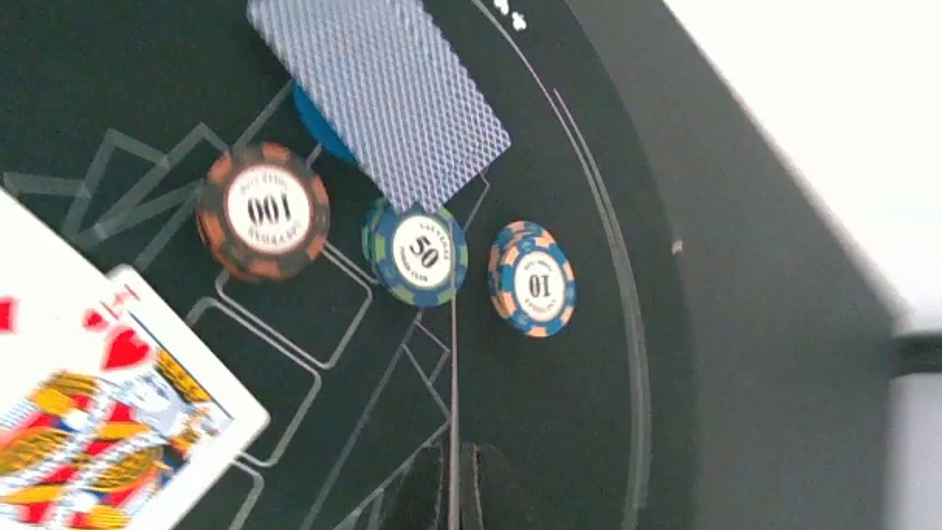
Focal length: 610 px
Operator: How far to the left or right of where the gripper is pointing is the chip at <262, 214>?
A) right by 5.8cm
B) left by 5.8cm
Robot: B)
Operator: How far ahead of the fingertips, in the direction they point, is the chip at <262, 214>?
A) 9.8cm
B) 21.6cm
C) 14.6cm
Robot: A)
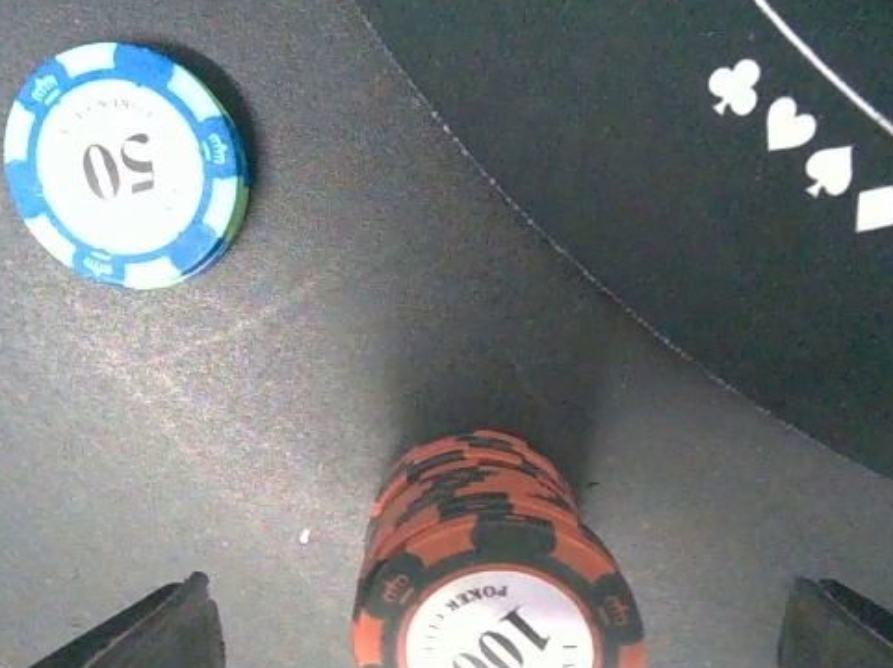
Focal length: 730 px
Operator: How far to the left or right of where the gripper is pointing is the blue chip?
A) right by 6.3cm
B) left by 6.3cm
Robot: B)
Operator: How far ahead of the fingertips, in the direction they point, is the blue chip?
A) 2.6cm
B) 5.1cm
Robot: B)
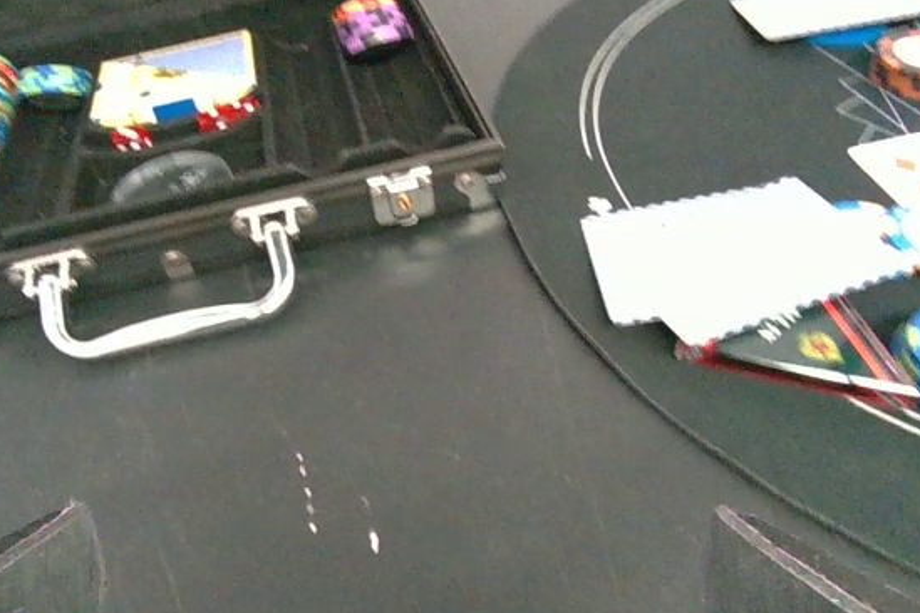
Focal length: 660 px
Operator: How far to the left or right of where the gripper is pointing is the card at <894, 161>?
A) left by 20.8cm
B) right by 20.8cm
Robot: B)
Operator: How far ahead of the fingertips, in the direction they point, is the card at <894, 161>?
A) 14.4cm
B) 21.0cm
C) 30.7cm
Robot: B)
